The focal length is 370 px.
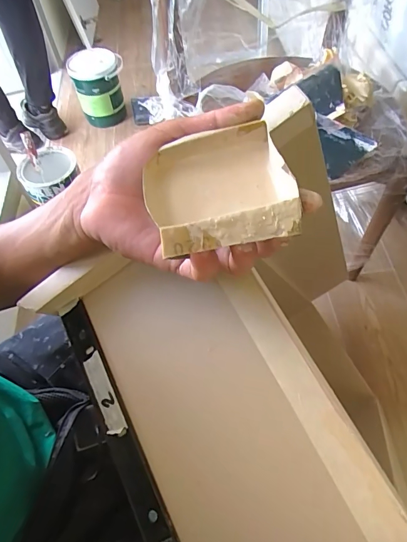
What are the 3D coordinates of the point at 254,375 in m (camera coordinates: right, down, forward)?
(0.037, 0.076, 0.272)

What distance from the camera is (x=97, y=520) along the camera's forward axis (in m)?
0.450

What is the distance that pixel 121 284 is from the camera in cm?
32.8

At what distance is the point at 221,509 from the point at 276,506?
39 millimetres

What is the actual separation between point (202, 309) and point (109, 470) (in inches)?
12.51

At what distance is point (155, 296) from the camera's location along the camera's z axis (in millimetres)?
313

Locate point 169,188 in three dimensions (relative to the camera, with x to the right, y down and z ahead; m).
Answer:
(-0.023, -0.055, 0.248)

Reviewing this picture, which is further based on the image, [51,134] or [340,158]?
[51,134]

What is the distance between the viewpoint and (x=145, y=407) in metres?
0.302

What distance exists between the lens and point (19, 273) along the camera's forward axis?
359mm

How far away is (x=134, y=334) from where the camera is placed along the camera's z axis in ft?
1.040

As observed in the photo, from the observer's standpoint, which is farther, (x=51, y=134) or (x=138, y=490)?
(x=51, y=134)

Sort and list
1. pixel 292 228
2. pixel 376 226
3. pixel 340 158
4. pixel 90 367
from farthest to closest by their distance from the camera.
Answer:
pixel 376 226
pixel 340 158
pixel 90 367
pixel 292 228

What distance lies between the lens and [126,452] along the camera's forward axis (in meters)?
0.299

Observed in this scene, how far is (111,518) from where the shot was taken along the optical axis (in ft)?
1.482

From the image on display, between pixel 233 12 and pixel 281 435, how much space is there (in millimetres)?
824

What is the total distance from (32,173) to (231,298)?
1005mm

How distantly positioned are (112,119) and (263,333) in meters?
1.356

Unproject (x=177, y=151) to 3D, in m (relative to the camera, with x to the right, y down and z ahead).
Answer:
(-0.017, -0.079, 0.250)

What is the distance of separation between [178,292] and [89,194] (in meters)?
0.101

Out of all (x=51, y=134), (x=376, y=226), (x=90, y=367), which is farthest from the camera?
(x=51, y=134)

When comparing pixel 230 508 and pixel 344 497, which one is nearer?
pixel 344 497

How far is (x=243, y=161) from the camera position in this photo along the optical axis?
0.248 metres
